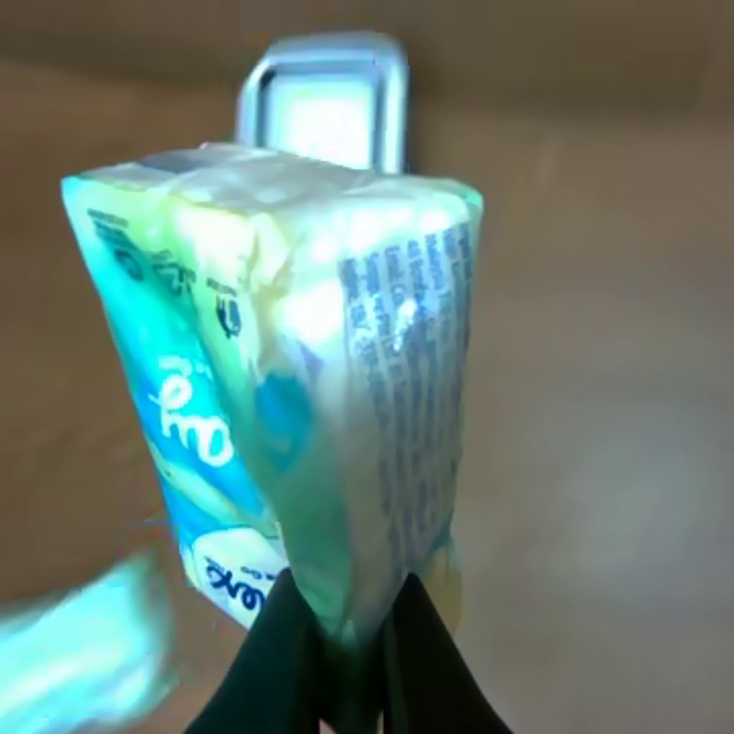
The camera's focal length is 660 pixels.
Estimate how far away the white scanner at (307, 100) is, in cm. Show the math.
Physical size ≈ 9.1 cm
Edge pixels: (240, 99), (407, 103)
Apparent size = √((407 − 240)² + (103 − 99)²) = 167 px
Depth = focal length × physical size ÷ apparent size = 660 × 9.1 ÷ 167 = 36.0 cm
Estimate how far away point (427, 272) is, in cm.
7.8
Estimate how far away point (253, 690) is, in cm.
6.3
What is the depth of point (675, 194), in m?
0.374
